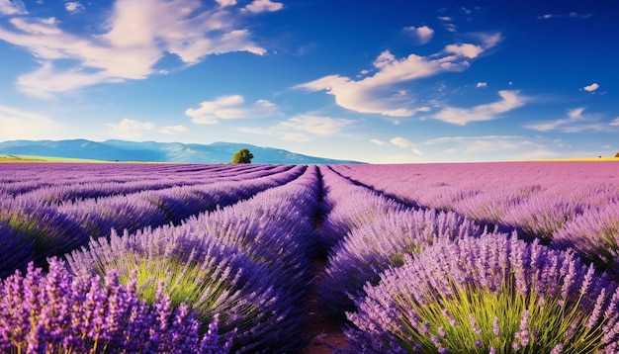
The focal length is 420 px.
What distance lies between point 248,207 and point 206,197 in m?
3.23

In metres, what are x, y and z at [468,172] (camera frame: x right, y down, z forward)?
(7.71, -0.22, 20.55)

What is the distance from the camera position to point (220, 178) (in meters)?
15.1

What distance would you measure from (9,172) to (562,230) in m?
18.1

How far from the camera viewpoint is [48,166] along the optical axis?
25312mm

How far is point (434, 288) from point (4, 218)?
3.20m

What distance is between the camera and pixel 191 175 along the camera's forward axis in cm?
1750

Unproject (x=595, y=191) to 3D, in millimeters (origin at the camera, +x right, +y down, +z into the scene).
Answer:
(4912, 246, 7254)

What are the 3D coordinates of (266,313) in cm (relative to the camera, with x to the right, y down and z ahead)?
(-21, 66, 204)

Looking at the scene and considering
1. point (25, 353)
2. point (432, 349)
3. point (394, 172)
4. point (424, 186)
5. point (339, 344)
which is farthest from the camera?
point (394, 172)

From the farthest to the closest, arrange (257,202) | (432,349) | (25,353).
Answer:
(257,202) > (432,349) > (25,353)

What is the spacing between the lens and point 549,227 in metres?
4.17

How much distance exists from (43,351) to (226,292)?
922mm

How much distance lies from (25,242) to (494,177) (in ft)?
45.8

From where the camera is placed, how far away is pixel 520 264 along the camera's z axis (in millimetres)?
1649

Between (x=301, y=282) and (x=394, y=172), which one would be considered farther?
(x=394, y=172)

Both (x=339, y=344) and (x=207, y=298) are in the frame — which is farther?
(x=339, y=344)

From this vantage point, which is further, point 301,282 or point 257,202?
point 257,202

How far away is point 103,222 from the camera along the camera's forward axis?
4.09 metres

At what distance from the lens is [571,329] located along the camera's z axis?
148 cm

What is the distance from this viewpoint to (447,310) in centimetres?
170

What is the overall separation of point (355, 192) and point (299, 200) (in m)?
1.21

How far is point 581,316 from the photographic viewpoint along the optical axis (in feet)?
5.25
